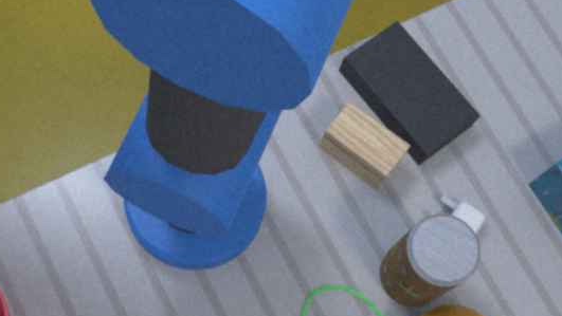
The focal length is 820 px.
- Give me the range from the camera to the can at 430,260.
- It's roughly 28.1 in from the lens.
- Distance between point 151,228 and the can at 430,260 please
- 10.4 in
- For the log: distance between point 470,110 and point 450,117?
- About 0.9 in.
- Which has the larger depth value, point 396,8 or point 450,117?
- Point 396,8 is the farther one.
- What's the depth of point 342,206 in this frame?
- Somewhere near 33.5 in.
- What depth would a depth sensor at the camera report for point 158,231?
- It's about 31.0 in away.
- Checking: how far is point 470,110 from my camera right now?
- It's roughly 34.0 in from the lens.
- Is point 300,300 at less than 40 in from the camera? Return a boolean.
- True
